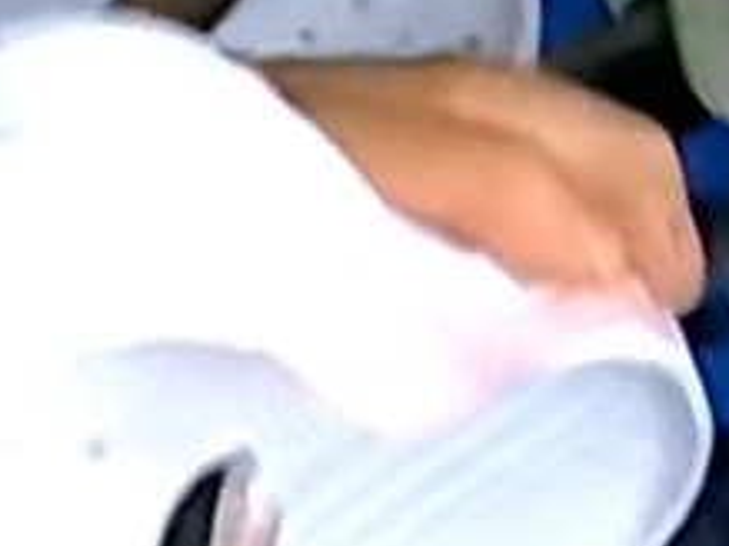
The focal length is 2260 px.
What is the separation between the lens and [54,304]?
23.3 cm

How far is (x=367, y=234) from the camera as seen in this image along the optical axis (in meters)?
0.28

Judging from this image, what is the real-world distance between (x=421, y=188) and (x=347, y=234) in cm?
4.6

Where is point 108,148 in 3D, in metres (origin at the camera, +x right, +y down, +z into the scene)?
(-0.027, -0.013, 0.240)

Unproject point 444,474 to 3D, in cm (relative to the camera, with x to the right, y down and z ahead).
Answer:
(1.4, 3.5, 40.1)

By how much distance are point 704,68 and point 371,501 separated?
39.0 centimetres

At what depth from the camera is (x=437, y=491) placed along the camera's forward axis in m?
0.41

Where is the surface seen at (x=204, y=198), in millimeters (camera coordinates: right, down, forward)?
(-18, -8, 251)

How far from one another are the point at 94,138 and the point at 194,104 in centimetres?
2.0

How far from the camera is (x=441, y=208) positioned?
319 mm

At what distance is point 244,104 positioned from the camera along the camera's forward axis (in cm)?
26.7

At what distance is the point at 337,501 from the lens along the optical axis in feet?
1.28

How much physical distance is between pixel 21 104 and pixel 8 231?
1.4 cm

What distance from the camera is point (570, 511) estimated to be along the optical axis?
42.3 cm

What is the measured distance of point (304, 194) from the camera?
10.60 inches

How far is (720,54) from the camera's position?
752 millimetres
